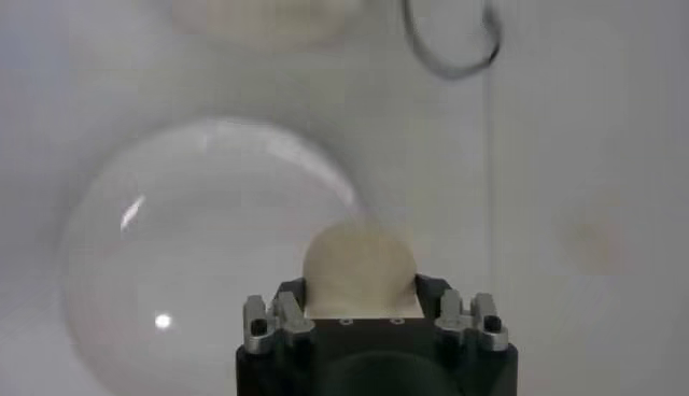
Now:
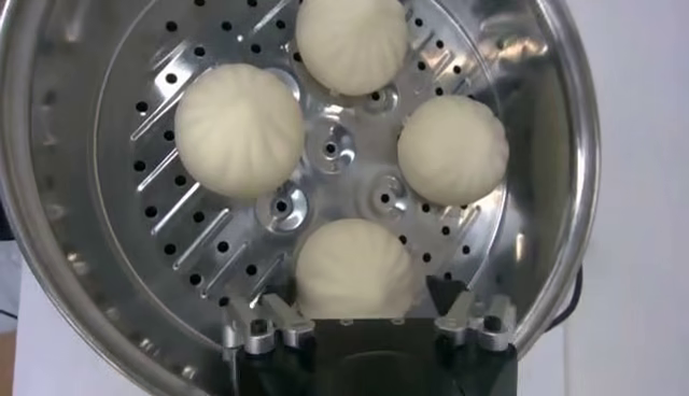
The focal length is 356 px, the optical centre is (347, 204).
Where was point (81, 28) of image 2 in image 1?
out of view
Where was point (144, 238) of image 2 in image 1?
out of view
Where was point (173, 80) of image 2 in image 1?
out of view
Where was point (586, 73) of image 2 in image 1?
out of view
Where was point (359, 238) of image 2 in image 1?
out of view
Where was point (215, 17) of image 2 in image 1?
out of view
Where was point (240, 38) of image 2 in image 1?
out of view
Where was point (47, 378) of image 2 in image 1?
out of view
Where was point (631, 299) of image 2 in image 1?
[542, 97]
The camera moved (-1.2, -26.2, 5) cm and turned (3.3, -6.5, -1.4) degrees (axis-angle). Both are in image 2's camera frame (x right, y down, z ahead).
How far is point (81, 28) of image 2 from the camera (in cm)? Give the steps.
Same point in image 1: out of view, so can't triangulate
Estimated depth ≈ 17.8 cm
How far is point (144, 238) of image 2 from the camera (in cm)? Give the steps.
Same point in image 1: out of view, so can't triangulate
Estimated depth ≈ 20.7 cm
